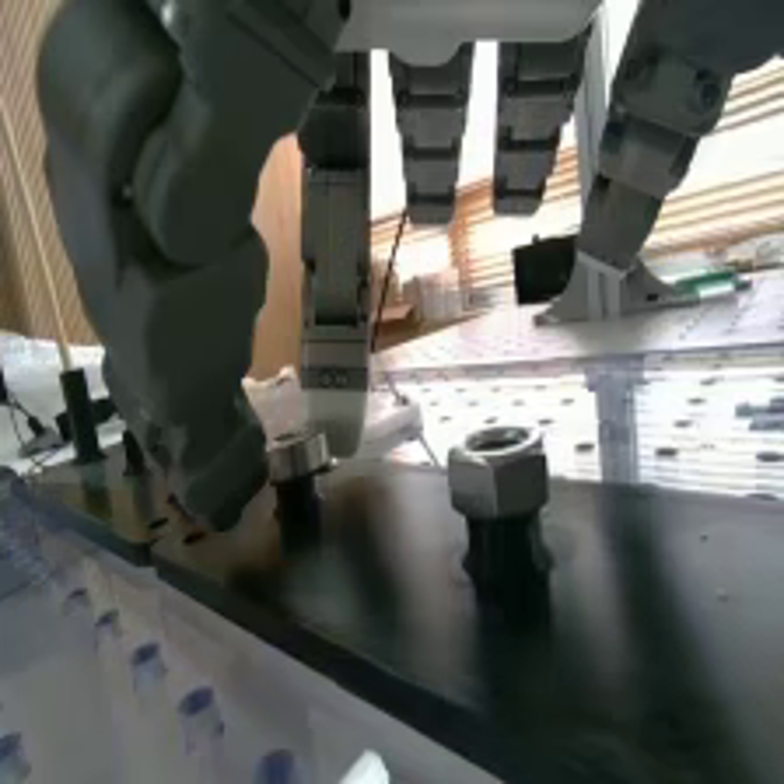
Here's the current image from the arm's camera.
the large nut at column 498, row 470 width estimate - 0.7in
